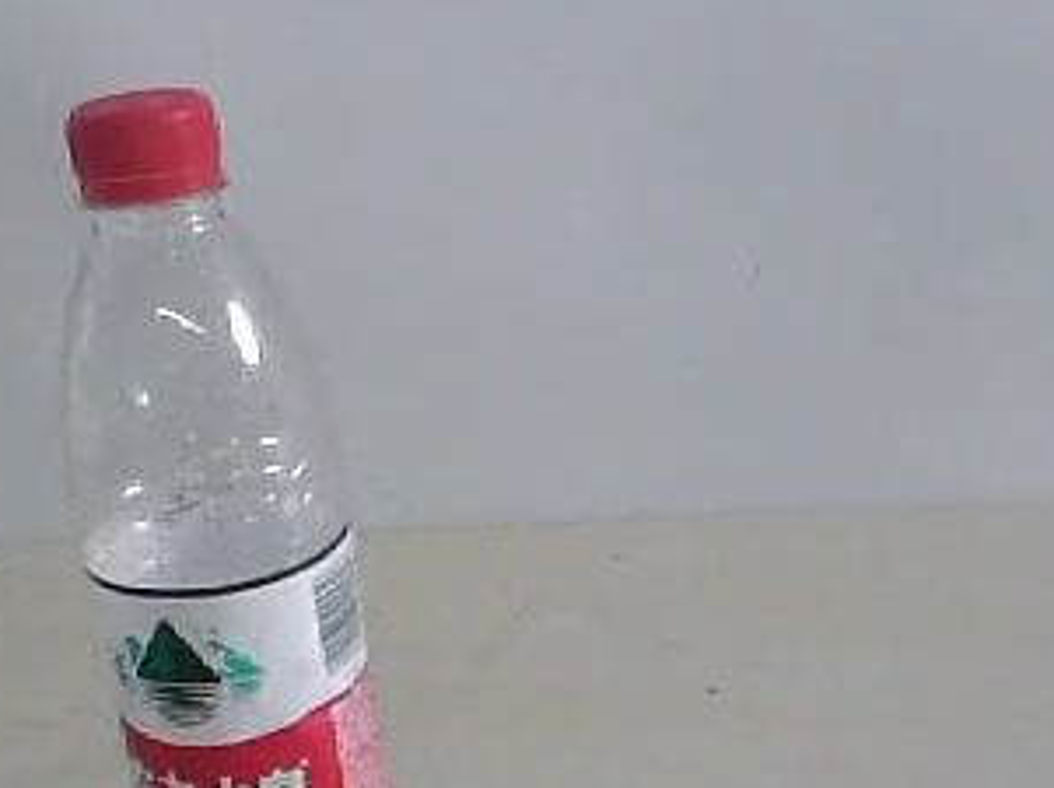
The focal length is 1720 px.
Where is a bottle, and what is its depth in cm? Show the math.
Location: (204, 453)
Edges: (93, 575), (352, 528)
Size in pixels = √((352 − 93)² + (575 − 528)²) = 263 px
True size ≈ 6.0 cm
Distance from the camera = focal length × true size ÷ size in pixels = 1720 × 6.0 ÷ 263 = 39.2 cm
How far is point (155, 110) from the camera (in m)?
0.36
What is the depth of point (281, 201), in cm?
65.8
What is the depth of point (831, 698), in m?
0.56
